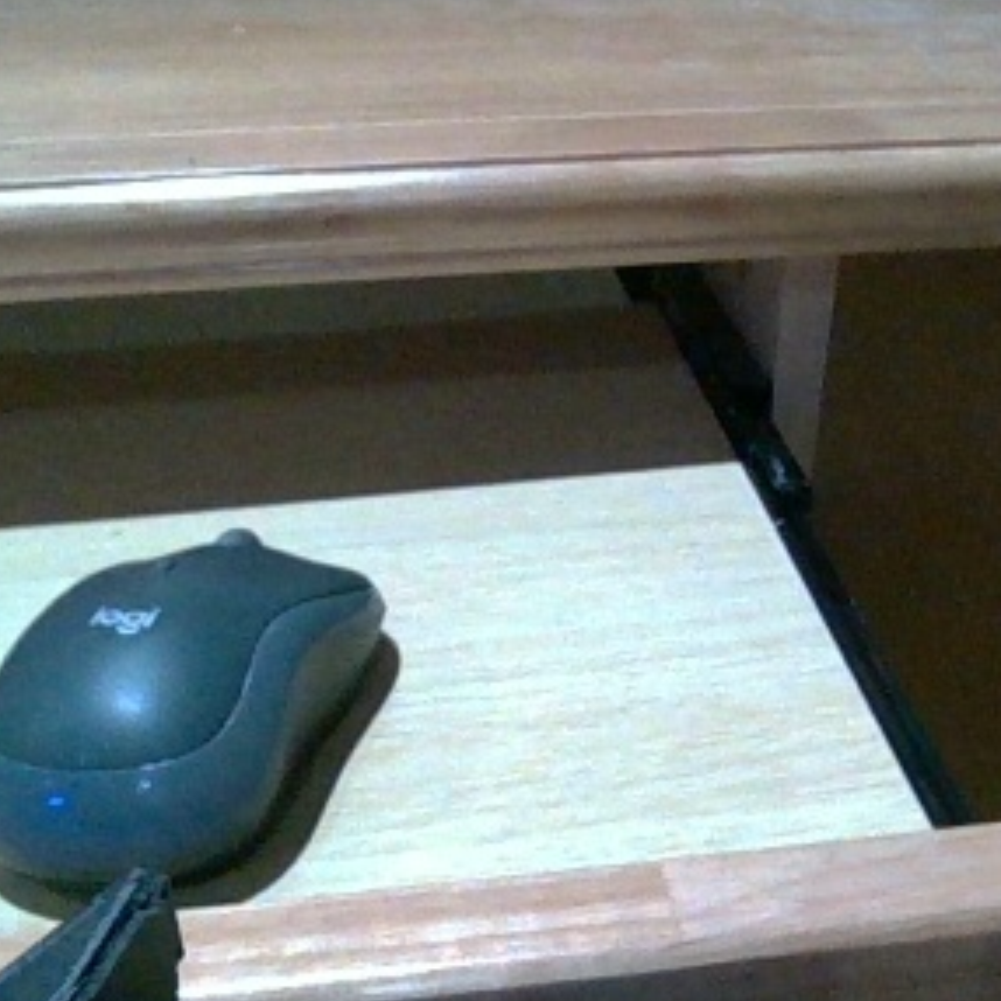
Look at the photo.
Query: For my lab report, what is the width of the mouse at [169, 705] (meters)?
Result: about 0.052 meters
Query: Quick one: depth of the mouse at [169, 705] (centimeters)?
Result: about 21.7 centimeters
